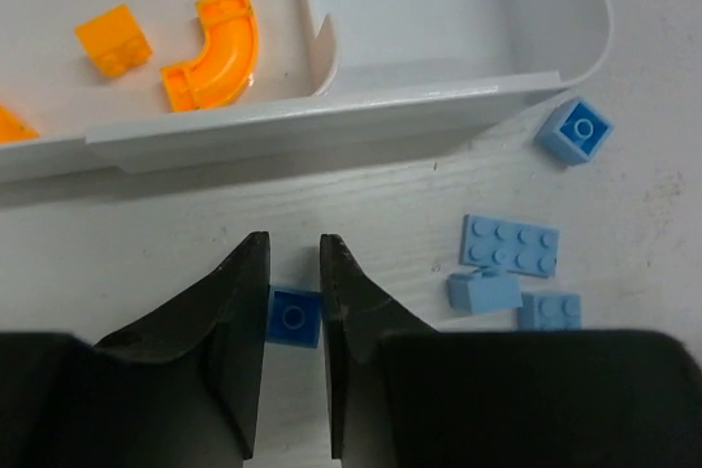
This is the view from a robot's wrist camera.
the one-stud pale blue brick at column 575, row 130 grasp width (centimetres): 2
